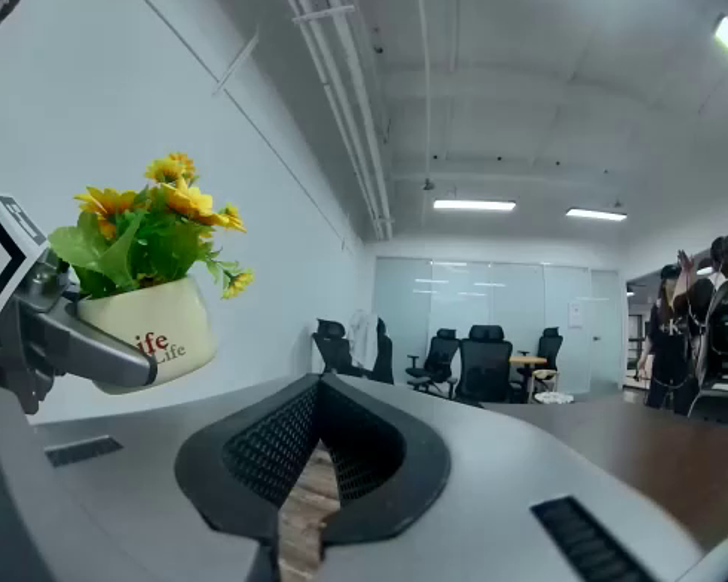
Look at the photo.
Is point column 431, row 337 out past 2 m from the camera? Write 1 for yes and 0 for no.
1
What distance separates point column 387, row 315 from the camera? Report lengths in meters. Tell me briefly.
About 4.29 m.
I want to know how far point column 265, row 235 is from point column 431, row 337. Report lengths in meters. Tell me briefly.
Just about 3.42 m.
How far into the scene is point column 494, row 337, counting from the camera? Report lengths in meters. Tell me briefly.
Close to 2.31 m.
Tell me the distance from the viewpoint to point column 376, row 256. Report lengths in meters. Tell me briefly.
4.58 m or so.
Which sits closer to the camera, point column 265, row 235 or point column 492, row 331, in this frame? Tell me briefly.
Looks like point column 265, row 235.
From the camera, how far is point column 210, row 374? Report lengths in meters. Tell me briefly.
Somewhere near 1.09 m.
